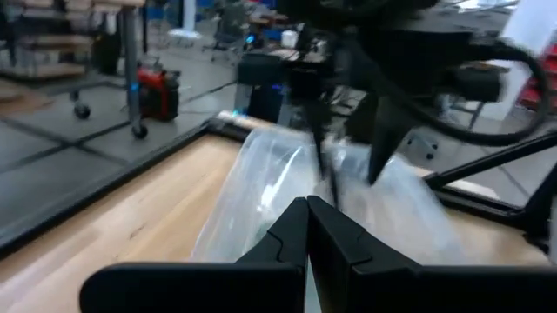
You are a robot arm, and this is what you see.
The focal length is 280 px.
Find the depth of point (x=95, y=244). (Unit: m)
0.349 m.
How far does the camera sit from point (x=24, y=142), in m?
2.053 m.
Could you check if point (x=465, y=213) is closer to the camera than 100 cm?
Yes.
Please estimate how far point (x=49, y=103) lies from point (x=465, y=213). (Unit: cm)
206.5 cm.
